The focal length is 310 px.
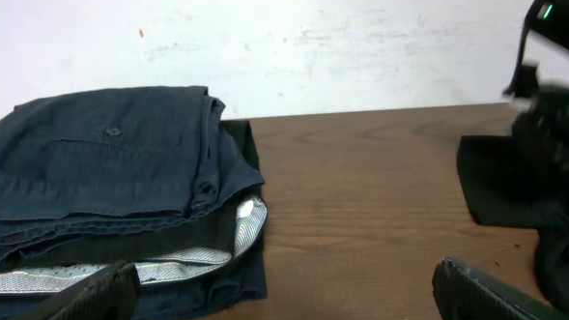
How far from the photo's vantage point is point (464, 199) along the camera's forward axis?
37.1 cm

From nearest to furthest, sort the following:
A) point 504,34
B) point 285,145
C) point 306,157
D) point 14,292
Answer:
point 14,292
point 306,157
point 285,145
point 504,34

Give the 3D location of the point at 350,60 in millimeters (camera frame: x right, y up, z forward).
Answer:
(117, 177, 559)

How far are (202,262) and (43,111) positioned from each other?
241 millimetres

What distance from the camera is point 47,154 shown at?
0.295m

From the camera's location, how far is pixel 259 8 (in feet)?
1.669

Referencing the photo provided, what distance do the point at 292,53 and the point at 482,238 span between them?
400 mm

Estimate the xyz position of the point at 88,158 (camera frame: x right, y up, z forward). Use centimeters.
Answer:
(-18.6, 0.2, 29.8)

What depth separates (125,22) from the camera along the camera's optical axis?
508mm

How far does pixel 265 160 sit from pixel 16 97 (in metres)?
0.472

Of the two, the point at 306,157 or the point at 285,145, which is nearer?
the point at 306,157

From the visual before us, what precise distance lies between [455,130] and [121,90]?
0.509 m

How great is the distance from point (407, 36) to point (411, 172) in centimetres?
26.3

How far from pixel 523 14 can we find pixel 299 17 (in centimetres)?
38.5

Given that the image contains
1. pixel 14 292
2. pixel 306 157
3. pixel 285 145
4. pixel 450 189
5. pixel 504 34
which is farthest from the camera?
pixel 504 34

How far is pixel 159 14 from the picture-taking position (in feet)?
1.660

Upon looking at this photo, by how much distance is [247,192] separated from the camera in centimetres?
31.8

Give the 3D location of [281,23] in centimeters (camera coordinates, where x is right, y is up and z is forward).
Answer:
(-0.5, 22.6, 52.2)

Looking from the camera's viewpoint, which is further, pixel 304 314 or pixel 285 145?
pixel 285 145

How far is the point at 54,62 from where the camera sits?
21.00 inches

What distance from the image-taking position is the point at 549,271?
274 mm

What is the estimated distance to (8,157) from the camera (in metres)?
0.282

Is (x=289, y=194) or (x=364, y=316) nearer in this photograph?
(x=364, y=316)
